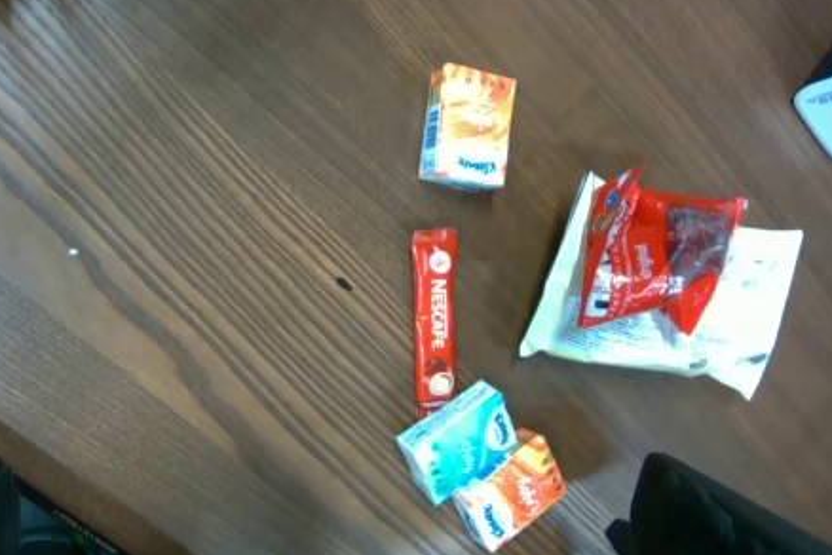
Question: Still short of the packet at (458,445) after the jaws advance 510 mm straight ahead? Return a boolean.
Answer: false

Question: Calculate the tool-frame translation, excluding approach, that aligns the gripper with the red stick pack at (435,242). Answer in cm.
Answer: right: 7.4 cm, down: 9.4 cm

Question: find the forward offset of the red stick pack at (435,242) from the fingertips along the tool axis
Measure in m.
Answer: around 0.309 m

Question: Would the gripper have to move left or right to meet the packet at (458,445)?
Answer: right

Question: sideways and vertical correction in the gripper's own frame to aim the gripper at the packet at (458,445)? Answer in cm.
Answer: right: 8.6 cm, down: 20.6 cm

